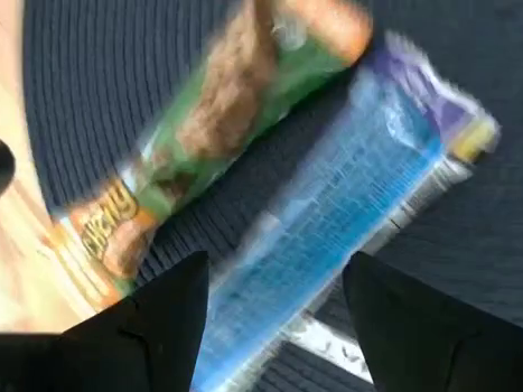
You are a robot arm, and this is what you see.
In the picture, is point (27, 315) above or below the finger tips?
below
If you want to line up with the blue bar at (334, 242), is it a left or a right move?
right
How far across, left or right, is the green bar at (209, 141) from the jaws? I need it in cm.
left: 2.2 centimeters
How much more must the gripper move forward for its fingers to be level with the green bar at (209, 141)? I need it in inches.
around 0.9 inches
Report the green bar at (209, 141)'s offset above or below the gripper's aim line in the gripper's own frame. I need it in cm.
up: 3.4 centimeters
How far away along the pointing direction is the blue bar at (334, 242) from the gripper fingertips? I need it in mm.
around 8 millimeters
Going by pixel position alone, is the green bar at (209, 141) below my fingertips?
no
